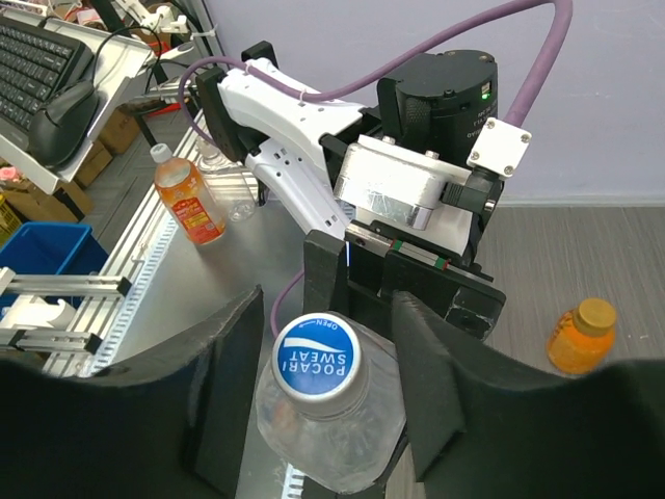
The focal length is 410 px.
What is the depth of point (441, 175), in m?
0.153
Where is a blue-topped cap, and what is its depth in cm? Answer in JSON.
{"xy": [319, 369], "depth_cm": 12.2}
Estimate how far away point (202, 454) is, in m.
0.080
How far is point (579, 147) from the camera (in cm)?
68.8
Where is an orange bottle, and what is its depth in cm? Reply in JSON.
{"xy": [580, 342], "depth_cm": 47.7}
